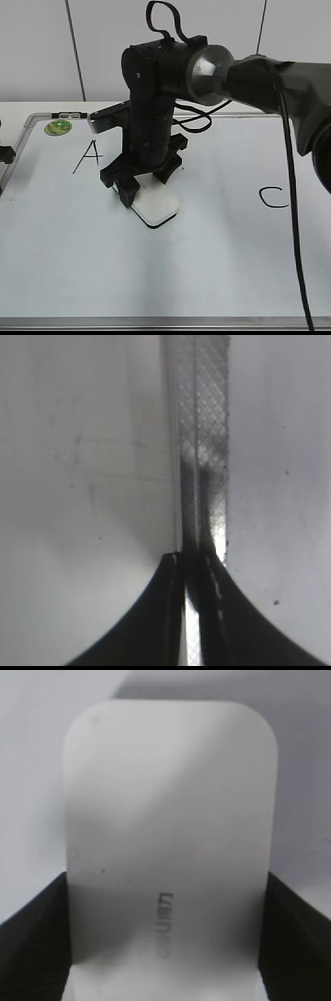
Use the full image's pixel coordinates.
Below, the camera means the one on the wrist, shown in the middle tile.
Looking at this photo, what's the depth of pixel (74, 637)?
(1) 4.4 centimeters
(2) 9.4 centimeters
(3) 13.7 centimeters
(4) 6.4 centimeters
3
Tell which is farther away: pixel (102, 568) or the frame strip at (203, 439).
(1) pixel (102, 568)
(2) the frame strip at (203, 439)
1
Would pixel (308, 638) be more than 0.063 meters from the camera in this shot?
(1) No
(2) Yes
2
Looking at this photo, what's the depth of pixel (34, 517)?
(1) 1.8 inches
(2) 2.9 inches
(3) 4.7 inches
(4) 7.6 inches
3
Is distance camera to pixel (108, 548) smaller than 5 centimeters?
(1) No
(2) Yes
1
